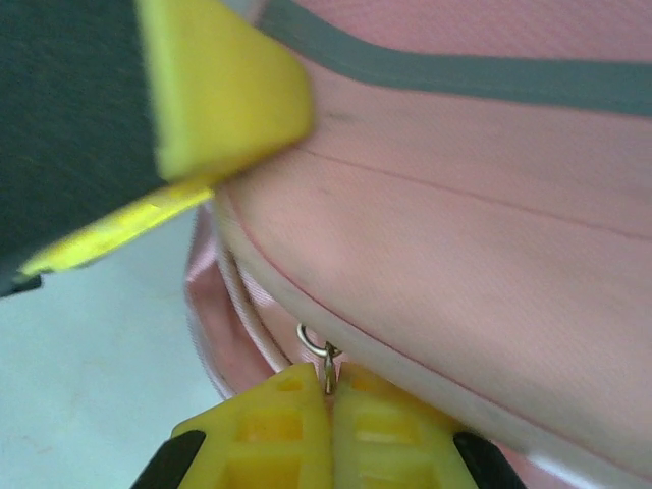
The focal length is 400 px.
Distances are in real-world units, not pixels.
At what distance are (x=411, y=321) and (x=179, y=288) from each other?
0.588ft

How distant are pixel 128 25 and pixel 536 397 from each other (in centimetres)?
8.5

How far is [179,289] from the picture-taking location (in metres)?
0.224

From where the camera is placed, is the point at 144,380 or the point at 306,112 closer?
the point at 306,112

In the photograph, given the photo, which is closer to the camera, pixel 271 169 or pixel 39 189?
pixel 39 189

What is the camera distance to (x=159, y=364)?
8.73 inches

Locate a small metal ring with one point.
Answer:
(318, 350)

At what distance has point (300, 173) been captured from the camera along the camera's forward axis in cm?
9.0

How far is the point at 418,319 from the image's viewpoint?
73 mm

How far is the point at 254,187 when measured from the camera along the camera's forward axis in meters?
0.090

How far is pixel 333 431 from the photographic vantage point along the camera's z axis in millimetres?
64

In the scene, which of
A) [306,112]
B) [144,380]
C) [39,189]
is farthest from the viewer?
[144,380]

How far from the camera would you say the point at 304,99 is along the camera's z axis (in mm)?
91

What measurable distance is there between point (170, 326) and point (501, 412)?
196mm

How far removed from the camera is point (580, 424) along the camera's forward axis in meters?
0.060

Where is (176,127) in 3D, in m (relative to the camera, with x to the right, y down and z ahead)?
(-0.023, -0.018, 0.061)

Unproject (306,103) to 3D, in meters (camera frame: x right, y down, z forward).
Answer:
(-0.004, -0.032, 0.091)
